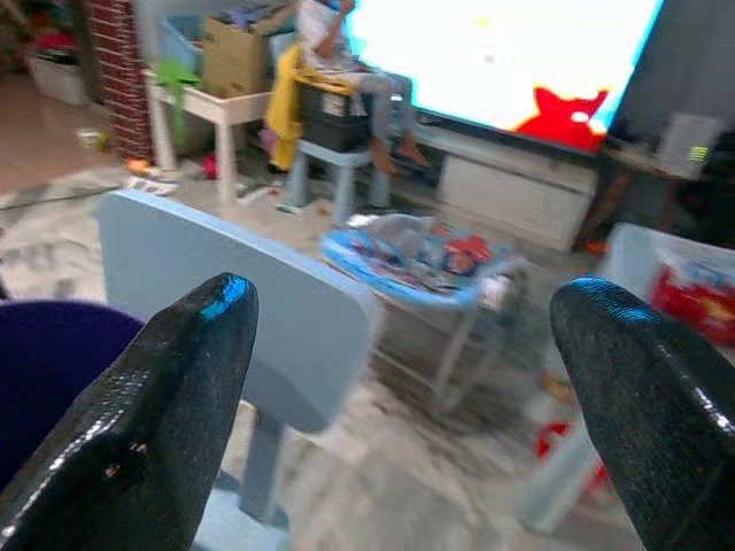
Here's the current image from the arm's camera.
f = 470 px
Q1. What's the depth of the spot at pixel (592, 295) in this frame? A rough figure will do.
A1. 9 cm

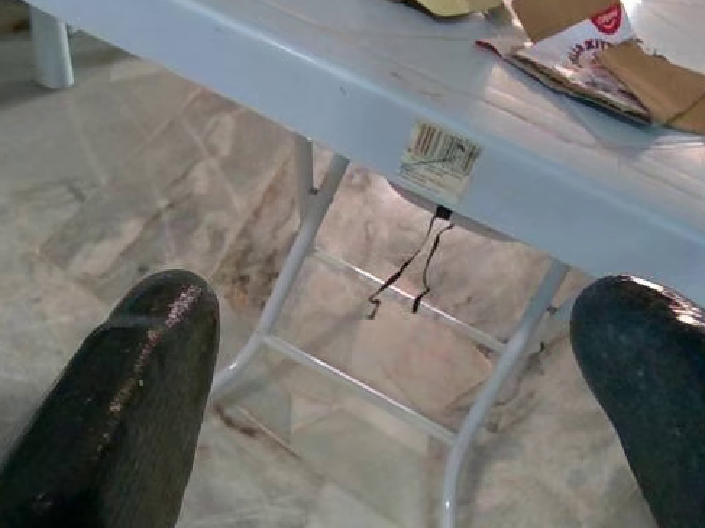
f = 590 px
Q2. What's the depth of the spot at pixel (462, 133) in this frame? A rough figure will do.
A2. 26 cm

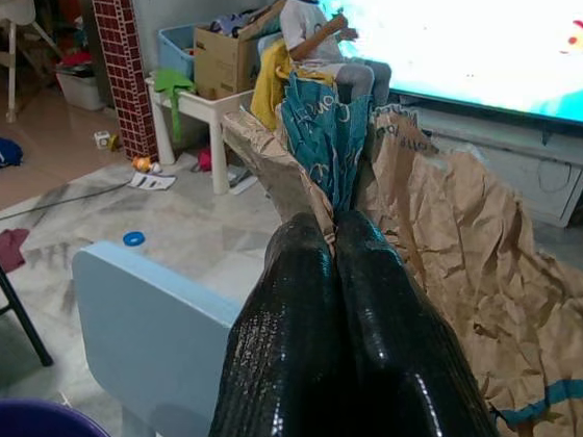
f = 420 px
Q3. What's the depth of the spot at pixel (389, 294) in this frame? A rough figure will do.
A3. 6 cm

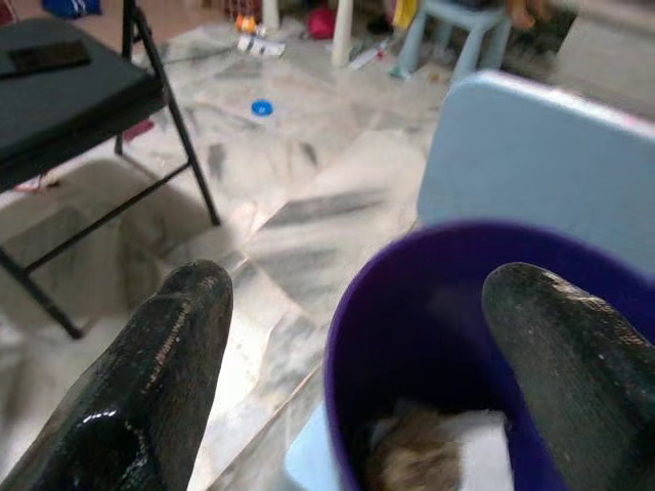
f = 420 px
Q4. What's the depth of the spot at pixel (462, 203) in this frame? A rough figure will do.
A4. 47 cm

